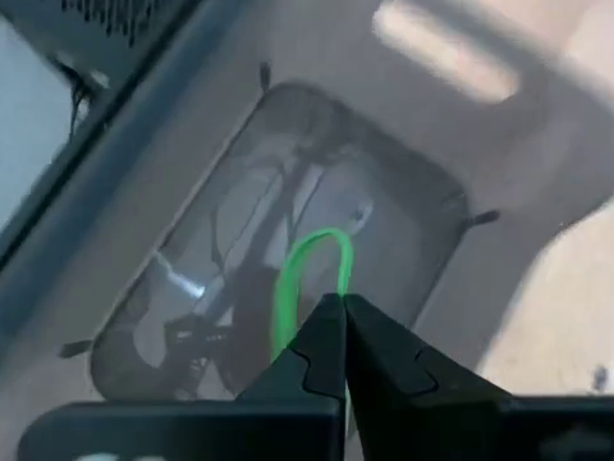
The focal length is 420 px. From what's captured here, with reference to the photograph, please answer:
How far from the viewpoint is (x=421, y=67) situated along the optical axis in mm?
215

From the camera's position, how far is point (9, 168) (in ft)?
0.61

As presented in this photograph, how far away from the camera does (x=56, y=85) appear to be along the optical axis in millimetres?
192

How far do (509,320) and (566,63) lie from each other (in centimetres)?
14.3

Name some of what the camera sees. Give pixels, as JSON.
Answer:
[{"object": "green rubber band", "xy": [303, 277]}]

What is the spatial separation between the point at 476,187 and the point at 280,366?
0.17 meters

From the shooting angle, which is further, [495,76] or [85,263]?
[495,76]

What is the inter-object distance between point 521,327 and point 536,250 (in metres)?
0.07

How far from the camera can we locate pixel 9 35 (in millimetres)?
193

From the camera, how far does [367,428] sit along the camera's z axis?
8.1cm

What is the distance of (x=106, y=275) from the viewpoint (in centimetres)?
18.1

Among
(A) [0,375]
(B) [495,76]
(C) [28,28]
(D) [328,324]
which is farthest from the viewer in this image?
(B) [495,76]

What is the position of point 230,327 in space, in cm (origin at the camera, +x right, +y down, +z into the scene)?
(-3.4, 4.4, 18.6)

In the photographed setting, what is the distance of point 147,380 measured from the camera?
177 mm

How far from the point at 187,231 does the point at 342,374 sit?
14.0cm

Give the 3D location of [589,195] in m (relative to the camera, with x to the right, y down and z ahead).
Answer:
(0.095, -0.012, 0.140)

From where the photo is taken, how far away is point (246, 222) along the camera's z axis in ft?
0.63

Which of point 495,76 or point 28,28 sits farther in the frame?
point 495,76
